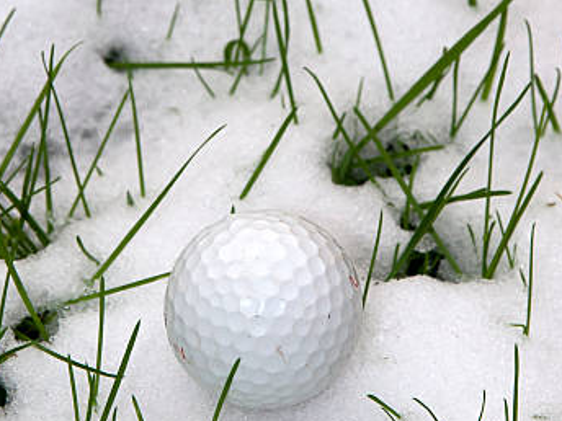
Q1. In the real world, how wide is the golf ball at pixel (263,309) (mm)?
A1. 43

Q2. Work out how long the grass blade poking through snow at pixel (151,209) is. (Unit: mm)
A2. 46

Q3. Depth to the grass blade poking through snow at pixel (151,209), please. (Unit: mm)
A3. 353

Q4. Work out how far the golf ball at pixel (263,309) is from the camera's viewpoint. (Unit: mm)
A4. 325

